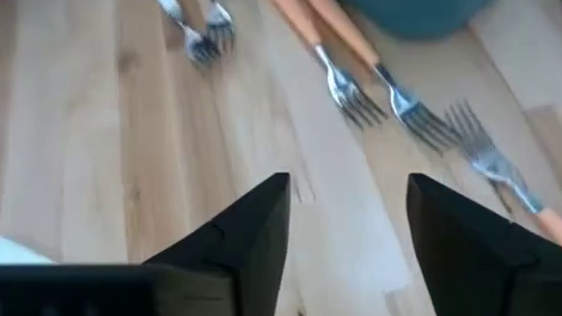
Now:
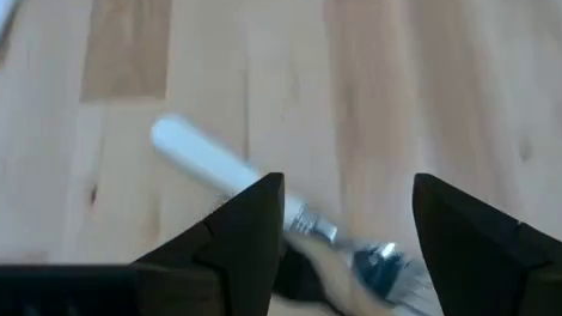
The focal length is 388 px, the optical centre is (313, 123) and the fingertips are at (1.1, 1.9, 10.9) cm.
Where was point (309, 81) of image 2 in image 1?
[107, 192]
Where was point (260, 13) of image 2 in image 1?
[73, 146]
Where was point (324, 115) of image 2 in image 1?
[117, 216]
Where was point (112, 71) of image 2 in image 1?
out of view
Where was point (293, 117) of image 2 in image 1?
[95, 222]
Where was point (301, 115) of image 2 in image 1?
[101, 219]
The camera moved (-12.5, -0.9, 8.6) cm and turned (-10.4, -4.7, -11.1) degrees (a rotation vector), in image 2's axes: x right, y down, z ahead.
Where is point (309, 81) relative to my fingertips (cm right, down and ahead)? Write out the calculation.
In image 1: (107, 192)
Lens distortion: small
With the camera's turn undone = (107, 192) rotated by (10.4, 4.7, 11.1) degrees = (145, 84)
Disparity in x = 145 - 309 = -164 px
Pixels from centre = 145 - 313 = -168 px
Depth = (focal length * move right - pixels from centre * move ahead) / disparity = (388 * (-12.5) - (-168) * 8.6) / (-164) = (-4850 - (-1444.8)) / (-164) = -3405.2 / (-164) = 20.8 cm
Right of the camera = (x - centre x) * depth / focal length = (309 - 313) * 20.8 / 388 = -0.2 cm
Down from the camera = (y - centre y) * depth / focal length = (81 - 123) * 20.8 / 388 = -2.3 cm
From the fingertips = (right, down, depth) - fingertips = (-0.2, -2.3, 20.8) - (1.1, 1.9, 10.9) = (-1.3, -4.2, 9.9) cm
Between the fingers? no
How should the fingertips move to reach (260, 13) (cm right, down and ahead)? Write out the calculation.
In image 1: (73, 146)
Lens distortion: small
With the camera's turn undone = (73, 146) rotated by (10.4, 4.7, 11.1) degrees = (118, 34)
Disparity in x = 118 - 260 = -142 px
Pixels from centre = 118 - 313 = -195 px
Depth = (focal length * move right - pixels from centre * move ahead) / disparity = (388 * (-12.5) - (-195) * 8.6) / (-142) = (-4850 - (-1677)) / (-142) = -3173 / (-142) = 22.3 cm
Right of the camera = (x - centre x) * depth / focal length = (260 - 313) * 22.3 / 388 = -3.0 cm
Down from the camera = (y - centre y) * depth / focal length = (13 - 123) * 22.3 / 388 = -6.3 cm
From the fingertips = (right, down, depth) - fingertips = (-3.0, -6.3, 22.3) - (1.1, 1.9, 10.9) = (-4.1, -8.2, 11.4) cm
Between the fingers? no
